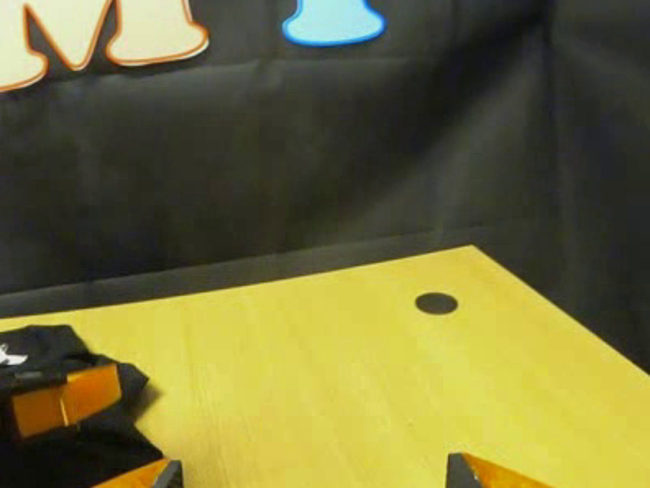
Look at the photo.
* **extra camera distance the spot at (563, 33) compared to the spot at (516, 439):** 523 mm
* **depth reading for the spot at (386, 45):** 847 mm
* **the spot at (151, 342) depth from viewpoint:** 578 mm
* **sensor-to-spot at (97, 107) distance:** 739 mm
* **deeper object, the spot at (283, 303) vs the spot at (366, 99):** the spot at (366, 99)
* **the spot at (283, 303) ↔ the spot at (516, 439) distance:** 348 mm
